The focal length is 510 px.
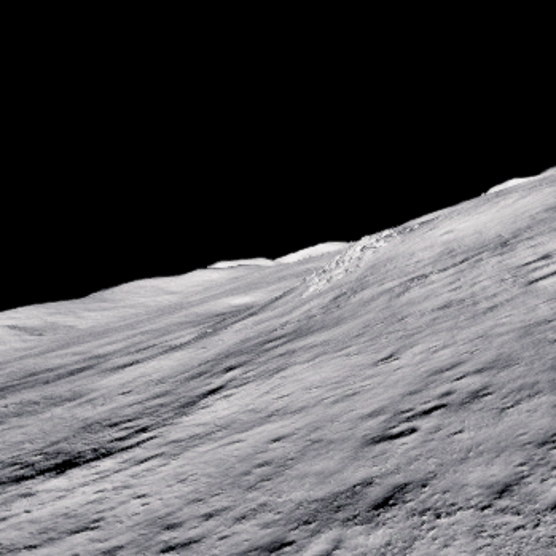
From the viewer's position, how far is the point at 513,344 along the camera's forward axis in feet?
48.0

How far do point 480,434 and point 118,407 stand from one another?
936 inches

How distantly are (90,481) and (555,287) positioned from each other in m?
17.9

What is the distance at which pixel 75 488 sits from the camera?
17.2 m

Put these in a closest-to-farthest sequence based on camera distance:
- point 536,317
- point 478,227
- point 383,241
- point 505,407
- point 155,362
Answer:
point 505,407, point 536,317, point 478,227, point 155,362, point 383,241

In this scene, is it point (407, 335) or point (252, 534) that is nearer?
point (252, 534)

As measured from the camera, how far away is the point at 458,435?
427 inches

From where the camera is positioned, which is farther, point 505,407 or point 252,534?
point 505,407

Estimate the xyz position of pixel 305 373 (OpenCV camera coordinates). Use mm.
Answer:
(1159, 4083, 20835)

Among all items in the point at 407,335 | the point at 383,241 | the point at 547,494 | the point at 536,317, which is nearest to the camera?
the point at 547,494

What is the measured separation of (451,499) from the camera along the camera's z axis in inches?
341

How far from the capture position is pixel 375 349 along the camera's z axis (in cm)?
1997

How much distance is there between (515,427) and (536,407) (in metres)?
0.92

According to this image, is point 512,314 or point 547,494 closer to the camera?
point 547,494

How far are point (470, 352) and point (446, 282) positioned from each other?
10.8 metres

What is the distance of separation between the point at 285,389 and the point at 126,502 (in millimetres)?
7588

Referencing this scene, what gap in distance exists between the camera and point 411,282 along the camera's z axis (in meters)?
29.4

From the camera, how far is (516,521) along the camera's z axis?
7.48 meters

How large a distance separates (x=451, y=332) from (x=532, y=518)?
36.3ft

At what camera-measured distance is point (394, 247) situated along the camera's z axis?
4131 centimetres

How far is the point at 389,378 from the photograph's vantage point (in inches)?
638

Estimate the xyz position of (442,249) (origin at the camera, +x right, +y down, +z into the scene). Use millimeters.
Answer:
(11002, -1666, 34468)

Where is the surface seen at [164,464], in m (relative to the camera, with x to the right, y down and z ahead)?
(-3.74, 6.26, 16.28)
